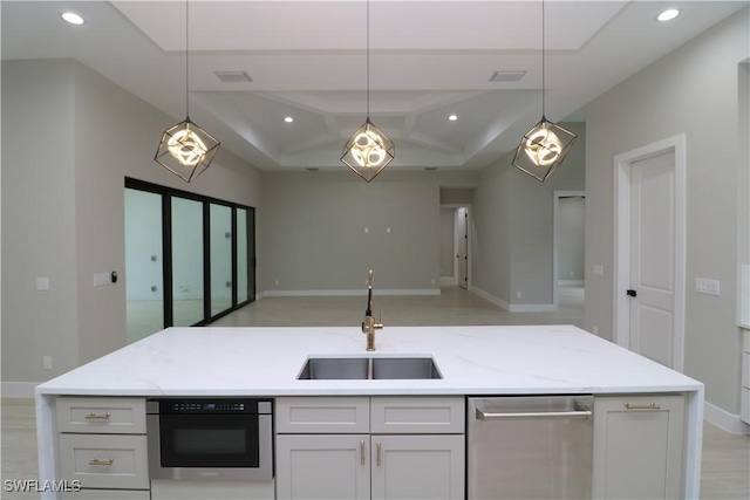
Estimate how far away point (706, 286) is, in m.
2.783
